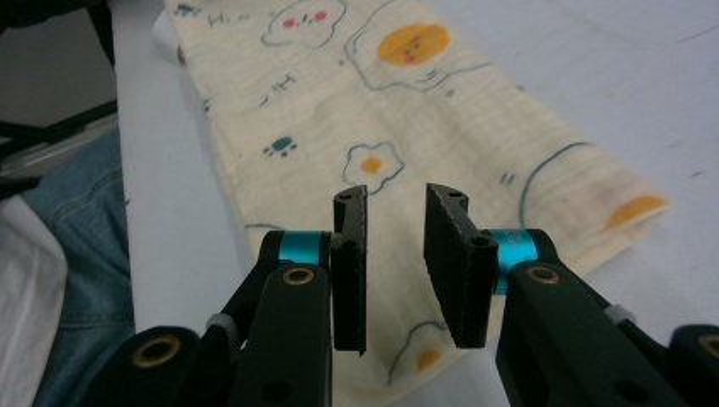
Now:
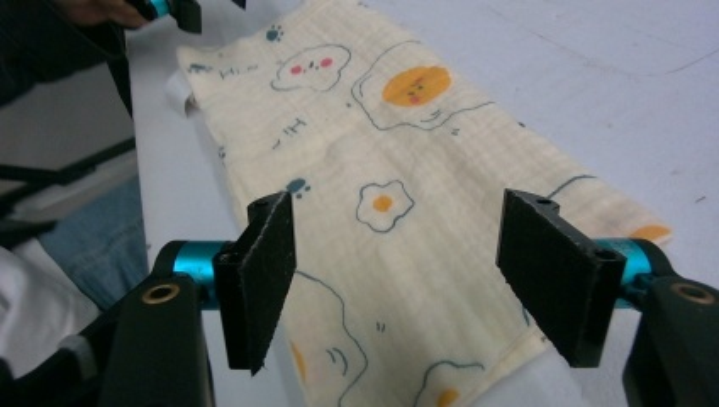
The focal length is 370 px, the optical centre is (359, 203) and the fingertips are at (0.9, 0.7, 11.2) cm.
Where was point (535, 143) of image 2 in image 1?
[532, 107]
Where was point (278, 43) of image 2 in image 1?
out of view
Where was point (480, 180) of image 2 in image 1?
[474, 144]
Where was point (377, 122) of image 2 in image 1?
[369, 81]
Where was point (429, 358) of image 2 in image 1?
[414, 318]
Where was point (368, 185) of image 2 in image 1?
[357, 146]
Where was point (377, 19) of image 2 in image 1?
out of view
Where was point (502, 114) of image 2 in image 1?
[500, 76]
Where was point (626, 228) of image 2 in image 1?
[621, 197]
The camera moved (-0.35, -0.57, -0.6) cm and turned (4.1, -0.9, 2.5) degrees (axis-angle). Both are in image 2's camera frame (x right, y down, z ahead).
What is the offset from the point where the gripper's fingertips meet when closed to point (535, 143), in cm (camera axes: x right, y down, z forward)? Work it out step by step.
Same point in image 1: (532, 107)
Lens distortion: small
Without the rotation = (532, 107) rotated by (-4.1, 0.9, -2.5) degrees = (532, 127)
Shift in y = 127 - 143 = -16 px
Pixels from centre = 127 - 203 = -76 px
Depth = (focal length * move down - pixels from centre * move ahead) / shift = (370 * (-0.57) - (-76) * (-0.6)) / (-16) = (-210.9 - 45.6) / (-16) = -256.5 / (-16) = 16.0 cm
Right of the camera = (x - centre x) * depth / focal length = (535 - 359) * 16.0 / 370 = 7.6 cm
Down from the camera = (y - centre y) * depth / focal length = (143 - 203) * 16.0 / 370 = -2.6 cm
From the fingertips = (right, down, depth) - fingertips = (7.6, -2.6, 16.0) - (0.9, 0.7, 11.2) = (6.7, -3.3, 4.8) cm
Between the fingers? no
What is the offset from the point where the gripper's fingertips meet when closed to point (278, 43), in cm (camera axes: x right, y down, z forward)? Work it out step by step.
Same point in image 1: out of view, so can't triangulate
Depth ≈ 28.2 cm
Right of the camera = (x - centre x) * depth / focal length = (278 - 359) * 28.2 / 370 = -6.2 cm
Down from the camera = (y - centre y) * depth / focal length = (43 - 203) * 28.2 / 370 = -12.2 cm
From the fingertips = (right, down, depth) - fingertips = (-6.2, -12.2, 28.2) - (0.9, 0.7, 11.2) = (-7.1, -12.9, 17.0) cm
Between the fingers? no
